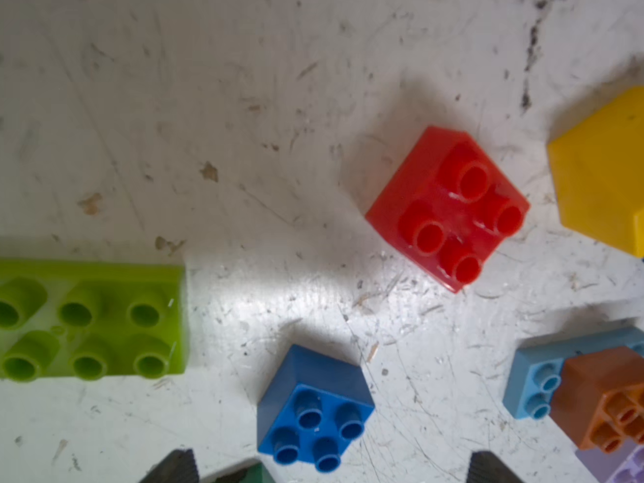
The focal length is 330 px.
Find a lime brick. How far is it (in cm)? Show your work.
Pixel: (21, 320)
Opposite edges: (36, 260), (39, 376)
Span in pixels = √((39 − 36)² + (376 − 260)²) = 116 px
Actual span ≈ 2.9 cm
Depth = focal length × actual span ÷ span in pixels = 330 × 2.9 ÷ 116 = 8.2 cm
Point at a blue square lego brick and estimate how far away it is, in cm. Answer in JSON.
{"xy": [316, 406], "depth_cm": 10.4}
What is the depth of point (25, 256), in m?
0.09
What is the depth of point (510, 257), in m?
0.12
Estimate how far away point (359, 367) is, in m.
0.13
